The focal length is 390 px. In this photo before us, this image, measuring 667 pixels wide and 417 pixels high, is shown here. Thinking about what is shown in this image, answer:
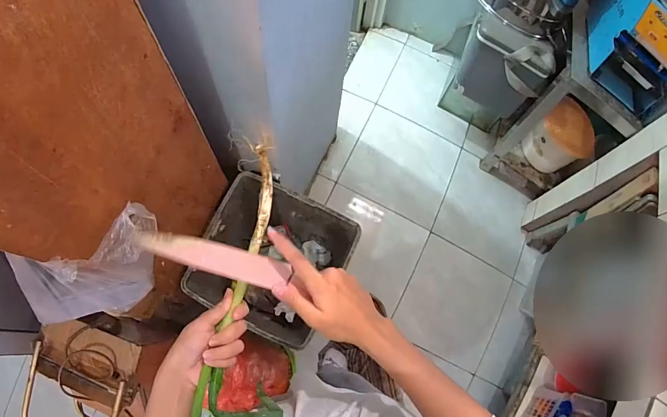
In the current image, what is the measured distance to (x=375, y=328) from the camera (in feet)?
1.28

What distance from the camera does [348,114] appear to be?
1559 millimetres

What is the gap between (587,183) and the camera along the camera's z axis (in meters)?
1.12

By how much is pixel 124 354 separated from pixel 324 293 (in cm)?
52.2

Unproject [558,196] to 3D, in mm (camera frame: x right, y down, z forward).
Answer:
(857, -66, 1301)

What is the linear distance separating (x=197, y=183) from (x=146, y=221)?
0.25 meters

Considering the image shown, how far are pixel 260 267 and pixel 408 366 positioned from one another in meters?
0.19

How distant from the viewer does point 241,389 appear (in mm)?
824

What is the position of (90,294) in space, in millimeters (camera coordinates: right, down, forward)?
(-325, 112, 443)

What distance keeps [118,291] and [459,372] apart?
1.21 m

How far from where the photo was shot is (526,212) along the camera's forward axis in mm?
1492

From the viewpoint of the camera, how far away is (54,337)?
25.91 inches

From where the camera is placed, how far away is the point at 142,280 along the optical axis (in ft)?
1.59

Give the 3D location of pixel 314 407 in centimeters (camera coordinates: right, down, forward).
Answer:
(-1.5, 23.4, 42.2)

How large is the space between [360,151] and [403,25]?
0.71 m

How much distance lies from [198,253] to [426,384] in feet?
0.90

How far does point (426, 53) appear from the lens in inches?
66.94

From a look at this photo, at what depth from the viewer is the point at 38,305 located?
0.40 m
